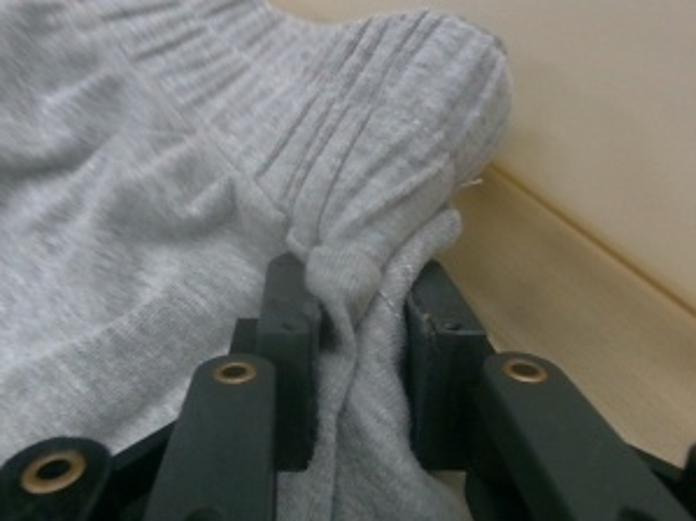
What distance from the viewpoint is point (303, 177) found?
0.327 ft

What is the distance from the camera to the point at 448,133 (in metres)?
0.101

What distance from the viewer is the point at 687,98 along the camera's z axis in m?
0.152

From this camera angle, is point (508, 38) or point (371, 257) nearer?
point (371, 257)

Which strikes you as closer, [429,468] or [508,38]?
[429,468]

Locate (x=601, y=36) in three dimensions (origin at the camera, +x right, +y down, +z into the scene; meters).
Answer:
(0.080, -0.071, 0.166)

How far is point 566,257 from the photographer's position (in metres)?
0.140

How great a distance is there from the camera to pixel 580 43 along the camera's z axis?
0.167m

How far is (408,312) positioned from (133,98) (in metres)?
0.102

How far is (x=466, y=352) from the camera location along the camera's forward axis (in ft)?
0.247

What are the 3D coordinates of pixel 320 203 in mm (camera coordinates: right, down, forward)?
(-5, -11, 96)

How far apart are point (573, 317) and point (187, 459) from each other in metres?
0.106

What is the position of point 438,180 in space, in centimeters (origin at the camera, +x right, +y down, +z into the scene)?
(1.7, -1.5, 9.7)

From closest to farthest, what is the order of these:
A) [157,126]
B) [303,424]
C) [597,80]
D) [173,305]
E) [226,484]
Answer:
[226,484] < [303,424] < [173,305] < [157,126] < [597,80]

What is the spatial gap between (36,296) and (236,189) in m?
0.048

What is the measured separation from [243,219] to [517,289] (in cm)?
7.2

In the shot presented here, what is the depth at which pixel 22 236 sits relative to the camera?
0.111 metres

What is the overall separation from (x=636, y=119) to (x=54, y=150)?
0.526 ft

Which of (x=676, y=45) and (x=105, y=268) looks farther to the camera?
(x=676, y=45)

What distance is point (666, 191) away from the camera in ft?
0.467

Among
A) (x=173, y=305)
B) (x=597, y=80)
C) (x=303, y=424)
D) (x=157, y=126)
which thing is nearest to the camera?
(x=303, y=424)

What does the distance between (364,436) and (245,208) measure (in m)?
0.054

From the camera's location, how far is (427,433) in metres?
0.077
